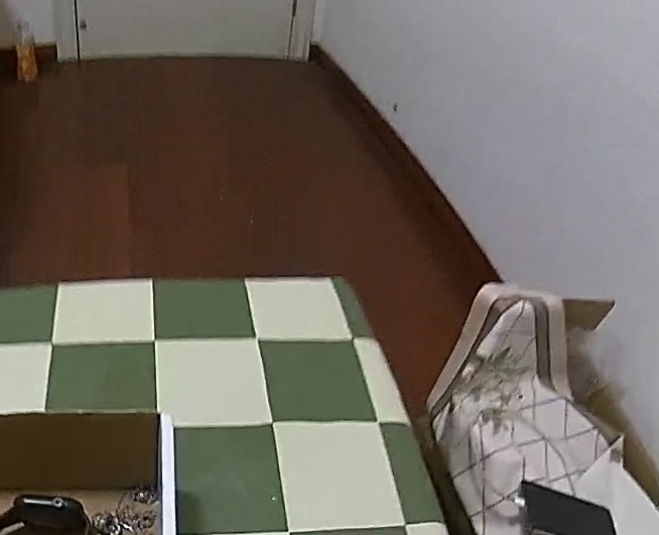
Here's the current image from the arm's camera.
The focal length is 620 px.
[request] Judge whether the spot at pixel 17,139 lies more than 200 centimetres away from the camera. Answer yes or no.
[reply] no
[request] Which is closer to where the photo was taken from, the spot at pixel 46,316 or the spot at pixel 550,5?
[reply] the spot at pixel 46,316
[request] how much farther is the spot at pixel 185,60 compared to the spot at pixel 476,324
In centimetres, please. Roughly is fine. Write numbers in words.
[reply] one hundred forty centimetres
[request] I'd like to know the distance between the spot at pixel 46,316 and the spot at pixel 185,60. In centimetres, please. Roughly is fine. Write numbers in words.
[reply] one hundred ninety-eight centimetres
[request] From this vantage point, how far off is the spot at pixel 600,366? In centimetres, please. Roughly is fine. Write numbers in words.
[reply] ninety-four centimetres
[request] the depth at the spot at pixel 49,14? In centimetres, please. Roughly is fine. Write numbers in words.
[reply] one hundred ninety-eight centimetres
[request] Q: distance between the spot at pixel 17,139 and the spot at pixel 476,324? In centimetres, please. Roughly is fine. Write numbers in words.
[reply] one hundred thirty-six centimetres
